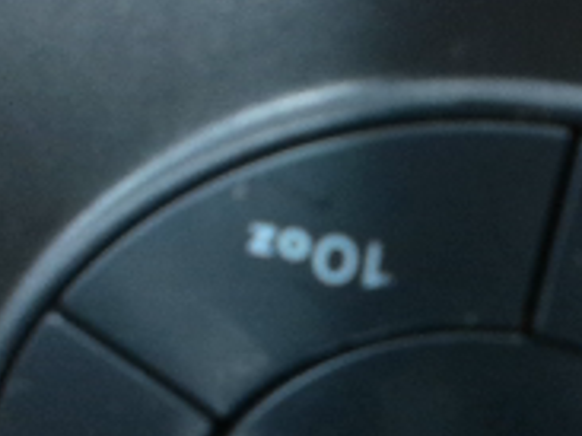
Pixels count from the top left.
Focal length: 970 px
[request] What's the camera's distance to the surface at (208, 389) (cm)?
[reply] 6.2 cm
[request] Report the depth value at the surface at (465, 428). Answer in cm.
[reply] 6.1 cm
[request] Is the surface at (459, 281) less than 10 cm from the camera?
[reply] Yep
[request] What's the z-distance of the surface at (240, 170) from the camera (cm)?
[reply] 5.6 cm
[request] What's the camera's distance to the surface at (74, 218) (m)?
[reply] 0.059 m
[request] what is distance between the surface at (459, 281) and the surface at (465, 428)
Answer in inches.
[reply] 0.4 in
